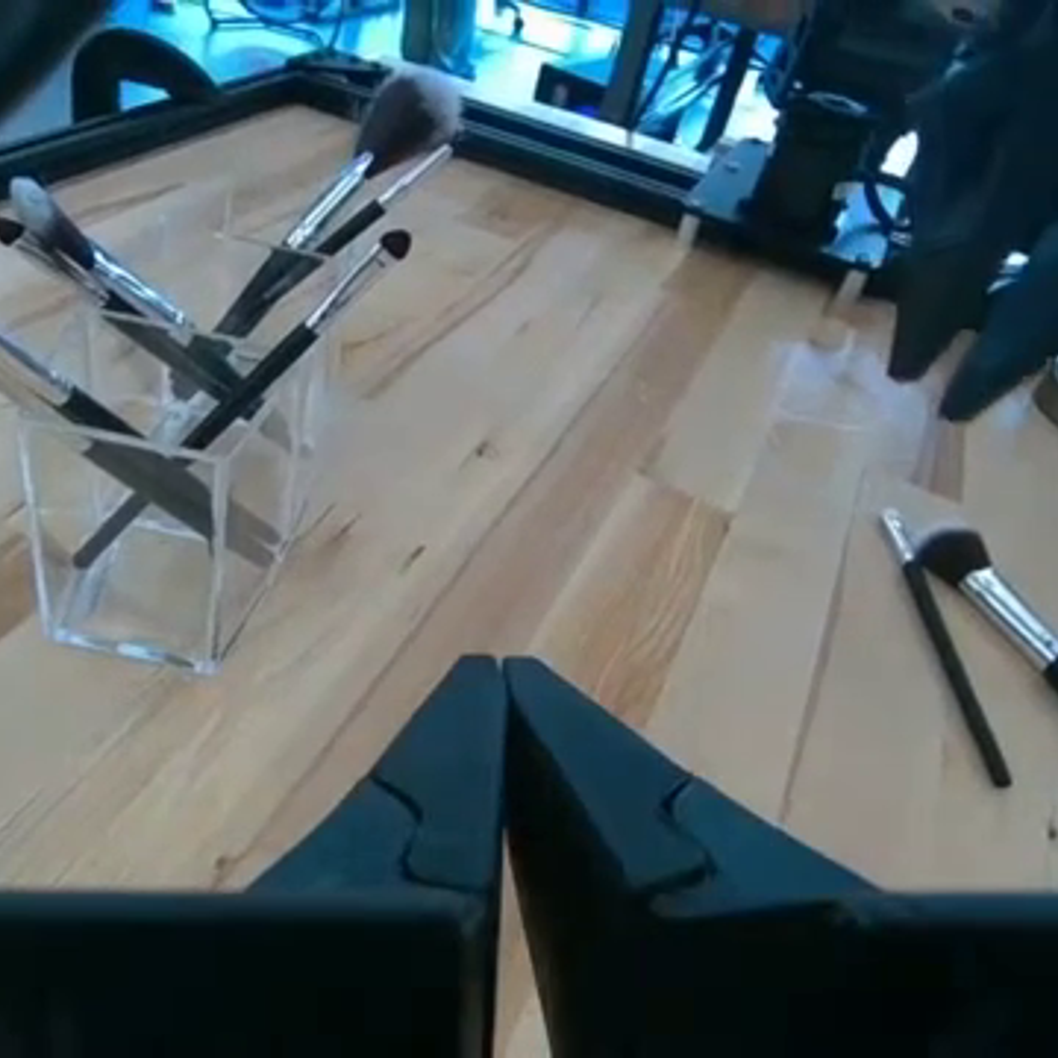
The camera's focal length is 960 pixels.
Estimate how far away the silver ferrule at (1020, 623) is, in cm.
34.1
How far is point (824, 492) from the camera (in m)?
0.409
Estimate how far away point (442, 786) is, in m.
0.073
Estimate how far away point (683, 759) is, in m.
0.285
